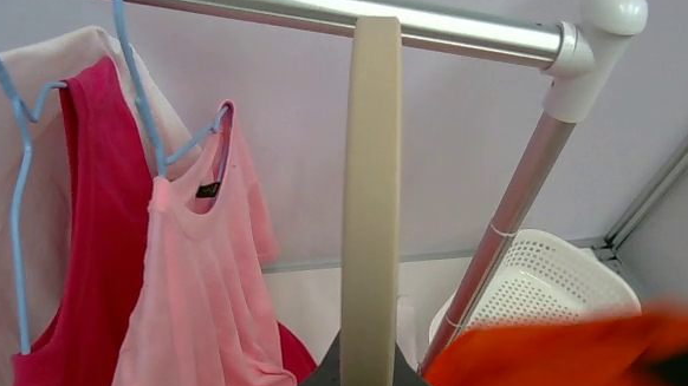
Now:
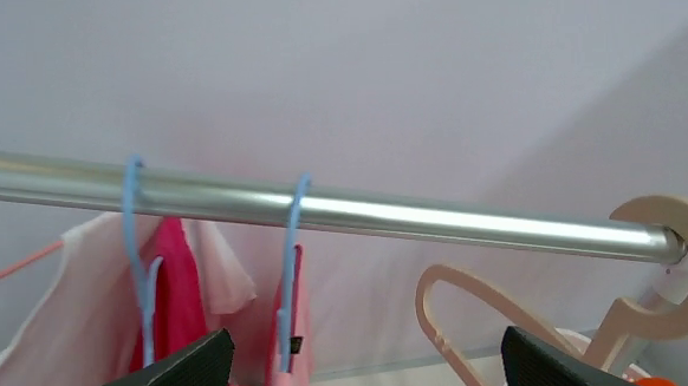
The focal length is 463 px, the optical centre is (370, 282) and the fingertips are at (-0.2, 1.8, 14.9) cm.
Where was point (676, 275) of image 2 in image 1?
[564, 88]
